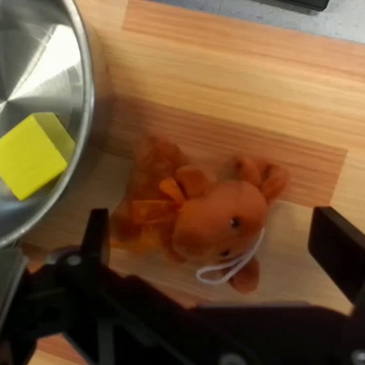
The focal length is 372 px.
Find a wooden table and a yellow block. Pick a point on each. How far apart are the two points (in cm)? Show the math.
Wooden table: pixel (233, 86), depth ≈ 18.9 cm
Yellow block: pixel (31, 155), depth ≈ 18.0 cm
Difference across the image ≈ 10.6 cm
Depth difference = 18.9 − 18.0 = 0.9 cm
Distance = √(difference across the image² + depth difference²) = √(10.6² + 0.9²) = 10.6 cm
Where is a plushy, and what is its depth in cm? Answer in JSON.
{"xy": [220, 218], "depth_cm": 17.1}
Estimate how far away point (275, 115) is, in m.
0.187
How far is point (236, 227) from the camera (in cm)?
17.3
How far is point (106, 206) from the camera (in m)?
0.210
